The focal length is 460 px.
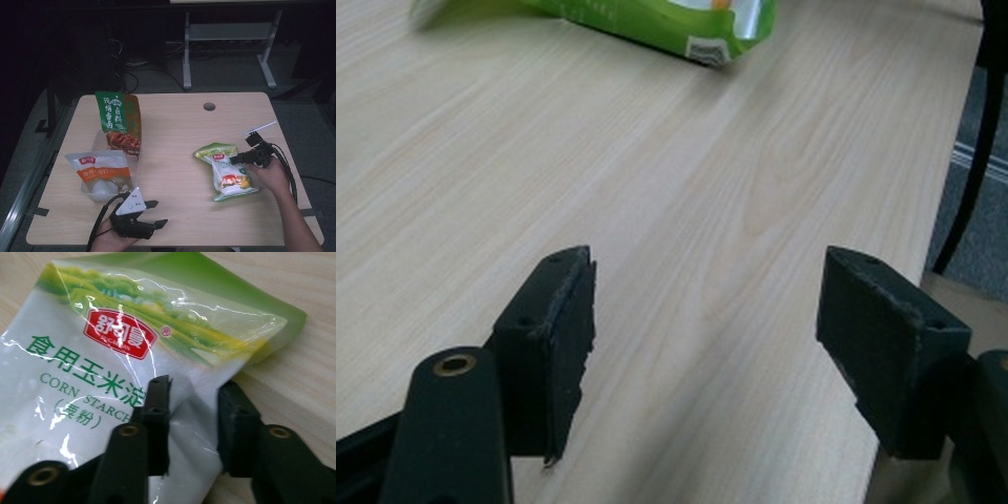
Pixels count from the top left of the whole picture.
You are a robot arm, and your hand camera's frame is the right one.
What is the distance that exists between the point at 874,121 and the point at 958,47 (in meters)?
0.110

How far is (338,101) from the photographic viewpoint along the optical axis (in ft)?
0.708

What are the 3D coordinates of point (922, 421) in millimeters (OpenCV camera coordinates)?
(40, 27, 73)

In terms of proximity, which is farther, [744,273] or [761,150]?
[761,150]

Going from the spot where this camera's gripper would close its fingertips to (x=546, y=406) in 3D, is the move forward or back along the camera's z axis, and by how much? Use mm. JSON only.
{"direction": "back", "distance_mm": 41}

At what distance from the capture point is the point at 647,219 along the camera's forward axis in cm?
19.1

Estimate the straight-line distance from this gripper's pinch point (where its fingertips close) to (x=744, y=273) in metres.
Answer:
0.069

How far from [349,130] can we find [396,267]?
8.4cm

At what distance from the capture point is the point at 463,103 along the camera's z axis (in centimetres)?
22.2

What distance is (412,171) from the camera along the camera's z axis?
0.641 ft

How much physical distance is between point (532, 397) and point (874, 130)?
225 mm

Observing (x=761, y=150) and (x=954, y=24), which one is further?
(x=954, y=24)

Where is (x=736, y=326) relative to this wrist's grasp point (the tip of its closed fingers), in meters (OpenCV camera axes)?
(0.015, 0.020, 0.053)

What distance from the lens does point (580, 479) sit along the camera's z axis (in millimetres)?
134

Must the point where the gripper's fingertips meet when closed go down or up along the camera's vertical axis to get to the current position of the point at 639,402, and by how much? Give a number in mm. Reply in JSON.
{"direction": "down", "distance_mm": 41}

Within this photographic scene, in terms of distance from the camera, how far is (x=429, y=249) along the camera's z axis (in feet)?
0.572

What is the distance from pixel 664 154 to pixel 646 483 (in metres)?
0.139

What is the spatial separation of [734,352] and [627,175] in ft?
0.302

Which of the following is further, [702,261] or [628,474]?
[702,261]

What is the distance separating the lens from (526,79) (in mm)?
237

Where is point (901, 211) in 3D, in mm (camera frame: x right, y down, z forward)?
(104, -18, 206)

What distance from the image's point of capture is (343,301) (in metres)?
0.159

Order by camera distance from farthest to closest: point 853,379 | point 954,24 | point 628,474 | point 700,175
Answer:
point 954,24 > point 700,175 > point 628,474 > point 853,379

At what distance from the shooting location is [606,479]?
0.134 meters

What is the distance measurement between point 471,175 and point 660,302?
10.2 centimetres

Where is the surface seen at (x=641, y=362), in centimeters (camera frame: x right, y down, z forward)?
(-1.1, 3.8, 15.6)

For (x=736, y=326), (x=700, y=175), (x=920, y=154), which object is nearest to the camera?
(x=736, y=326)
